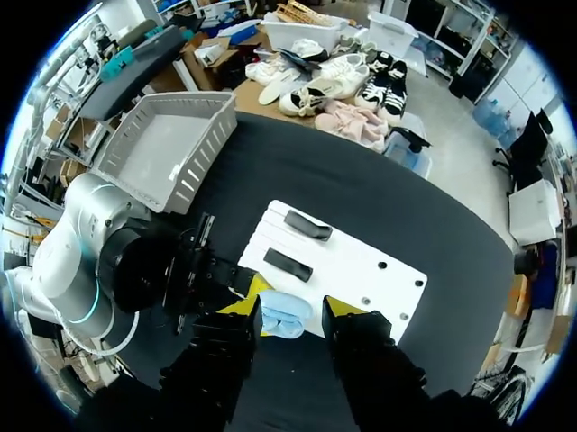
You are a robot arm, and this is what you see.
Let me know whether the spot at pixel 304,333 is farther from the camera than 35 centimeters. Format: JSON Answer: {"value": false}
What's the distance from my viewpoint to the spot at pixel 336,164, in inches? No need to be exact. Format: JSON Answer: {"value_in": 12}
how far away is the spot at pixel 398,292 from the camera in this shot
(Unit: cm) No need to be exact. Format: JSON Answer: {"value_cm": 26}
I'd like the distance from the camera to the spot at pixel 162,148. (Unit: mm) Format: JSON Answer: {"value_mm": 351}
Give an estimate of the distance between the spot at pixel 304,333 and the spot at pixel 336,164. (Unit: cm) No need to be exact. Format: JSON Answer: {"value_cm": 29}
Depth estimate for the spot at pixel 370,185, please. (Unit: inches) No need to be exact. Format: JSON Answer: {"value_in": 12}
